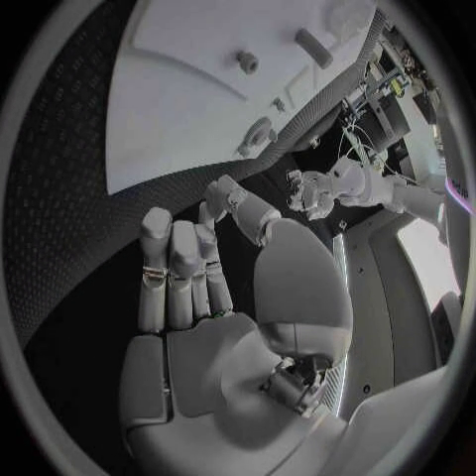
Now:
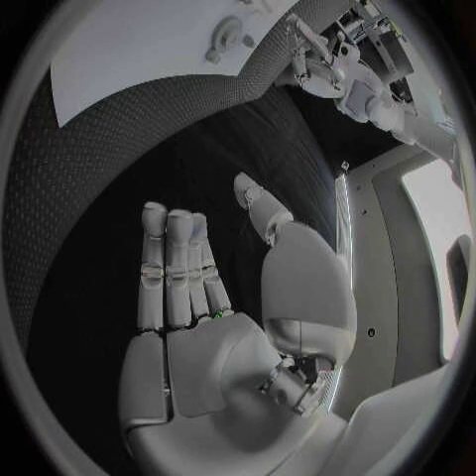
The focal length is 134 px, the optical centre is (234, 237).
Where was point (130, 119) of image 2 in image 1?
[167, 196]
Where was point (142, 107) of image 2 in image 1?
[178, 188]
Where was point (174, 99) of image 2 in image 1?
[203, 180]
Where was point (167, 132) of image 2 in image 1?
[191, 203]
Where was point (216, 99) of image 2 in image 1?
[235, 176]
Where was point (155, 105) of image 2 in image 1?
[188, 186]
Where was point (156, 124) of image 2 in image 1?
[185, 198]
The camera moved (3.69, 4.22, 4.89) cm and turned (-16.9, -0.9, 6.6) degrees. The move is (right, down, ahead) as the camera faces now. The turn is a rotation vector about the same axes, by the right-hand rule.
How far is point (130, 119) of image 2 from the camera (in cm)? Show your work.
Match in image 1: (167, 196)
Lens distortion: too large to triangulate
Depth ≈ 13.4 cm
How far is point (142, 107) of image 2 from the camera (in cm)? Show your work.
Match in image 1: (178, 188)
Lens distortion: too large to triangulate
Depth ≈ 13.8 cm
